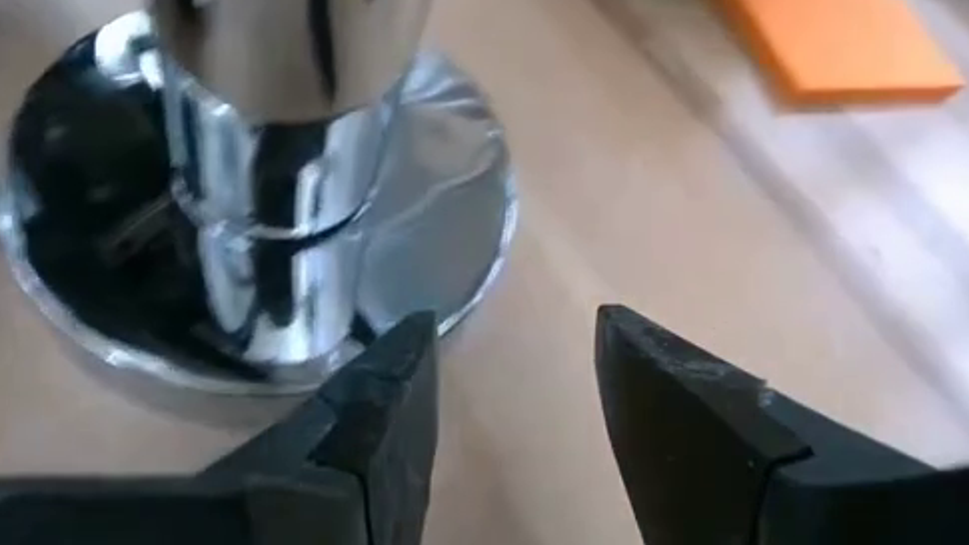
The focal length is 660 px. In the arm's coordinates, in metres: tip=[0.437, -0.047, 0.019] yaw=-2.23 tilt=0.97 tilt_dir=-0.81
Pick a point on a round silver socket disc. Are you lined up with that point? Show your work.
Round silver socket disc: at (92, 226)
Going straight down, the gripper lands at: (483, 407)
Error right in the image ≈ -0.073 m
Error up in the image ≈ 0.018 m
Image right, in the arm's axes = (cos(yaw), sin(yaw)) = (cos(-2.23), sin(-2.23)) = (-0.612, -0.790)
Image up, in the arm's axes = (-sin(yaw), cos(yaw)) = (0.790, -0.612)
Move = error right · image right + error up · image up = -0.073 · (-0.612, -0.790) + 0.018 · (0.790, -0.612) = (0.059, 0.047) m
Goal = tip + move = (0.437, -0.047) + (0.059, 0.047) = (0.496, 0.000) m
Length of the move = √(0.059² + 0.047²) = 0.075 m
Lined up (within 0.02 m)? 0.075 ≥ 0.02, so no
